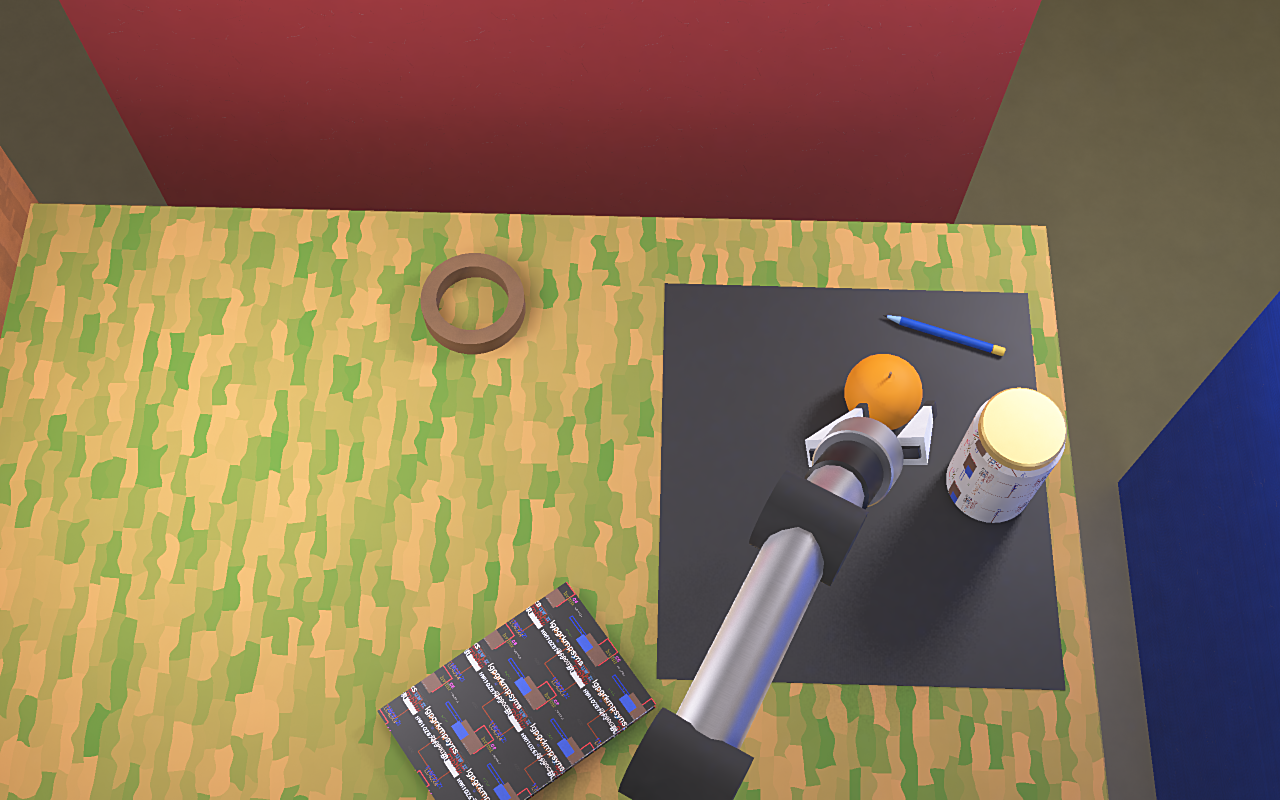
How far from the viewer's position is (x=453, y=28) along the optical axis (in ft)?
5.767

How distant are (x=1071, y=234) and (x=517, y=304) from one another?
132.6 centimetres

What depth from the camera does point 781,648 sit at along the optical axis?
40.83 inches

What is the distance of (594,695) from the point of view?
4.518 ft

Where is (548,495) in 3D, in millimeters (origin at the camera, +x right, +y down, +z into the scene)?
(-92, 96, 1475)

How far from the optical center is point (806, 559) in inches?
42.26

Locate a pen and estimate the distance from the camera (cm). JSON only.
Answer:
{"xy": [948, 335], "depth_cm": 154.4}

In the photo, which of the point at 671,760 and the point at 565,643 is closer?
the point at 671,760

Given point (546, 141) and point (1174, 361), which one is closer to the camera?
point (546, 141)

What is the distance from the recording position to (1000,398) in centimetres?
135.9

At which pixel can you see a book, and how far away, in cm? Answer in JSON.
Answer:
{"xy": [518, 705], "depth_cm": 137.2}

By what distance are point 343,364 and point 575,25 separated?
0.517 m

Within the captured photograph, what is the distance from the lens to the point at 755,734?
1.379 m

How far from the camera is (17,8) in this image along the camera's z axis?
2.698 metres

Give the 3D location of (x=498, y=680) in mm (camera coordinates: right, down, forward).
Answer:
(-133, 264, 1382)

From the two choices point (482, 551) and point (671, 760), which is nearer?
point (671, 760)

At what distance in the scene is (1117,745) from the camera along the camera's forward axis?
216.1cm

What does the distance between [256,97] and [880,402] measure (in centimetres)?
94.0

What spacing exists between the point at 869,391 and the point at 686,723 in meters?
0.558
